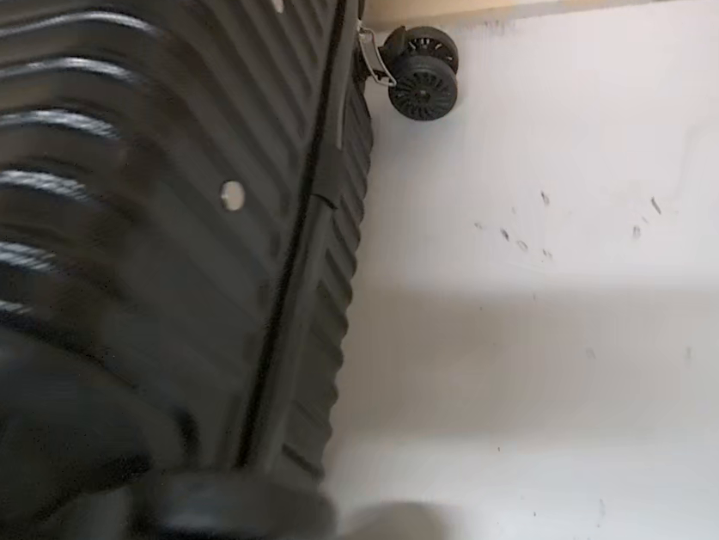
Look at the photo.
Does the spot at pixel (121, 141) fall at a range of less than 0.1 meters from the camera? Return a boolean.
false
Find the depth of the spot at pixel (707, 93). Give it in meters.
0.394
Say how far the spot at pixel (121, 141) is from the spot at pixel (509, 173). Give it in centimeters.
29.1
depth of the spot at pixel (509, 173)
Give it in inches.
15.8
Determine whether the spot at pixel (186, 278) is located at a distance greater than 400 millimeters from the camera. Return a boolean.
false
